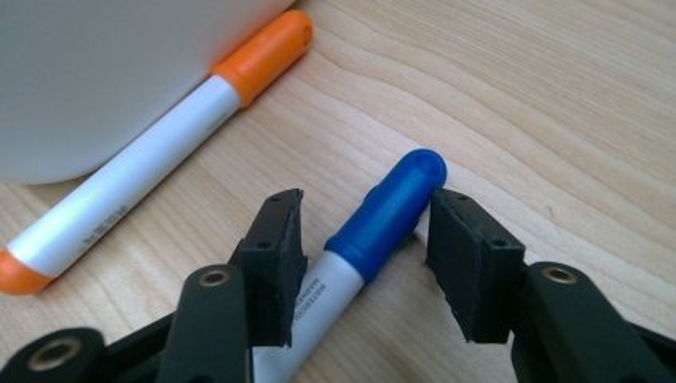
What distance is the surface at (224,359) from the camera at? Reply in plain English. Looking through the camera, the surface at (224,359) is about 4.6 centimeters away.
Where along the depth axis is the surface at (265,21), counting from the camera? Reply in plain English. The camera sees the surface at (265,21) at a depth of 13.5 centimeters.
Estimate depth: the surface at (334,240). Reply in plain English. Along the camera's viewing axis, the surface at (334,240) is 10.0 centimeters out.
Report the depth value at the surface at (638,268). Reply in plain English. Relative to the camera, the surface at (638,268) sits at a depth of 10.9 centimeters.
How far away does the surface at (219,26) sit from the point where this was shot? Reply in plain English. The surface at (219,26) is at a depth of 11.7 centimeters.
How far is the surface at (45,96) from me, looking through this camera? Reply in plain English. The z-distance from the camera to the surface at (45,96) is 8.6 centimeters.
Tell me the distance between the surface at (134,161) and the surface at (638,268). Reply in plain English. The surface at (638,268) lies at a distance from the surface at (134,161) of about 16.3 centimeters.
Find the real distance, not the image one, between the surface at (334,240) and the surface at (45,96). Reply in plain English. The 3D distance between the surface at (334,240) and the surface at (45,96) comes to 8.3 centimeters.
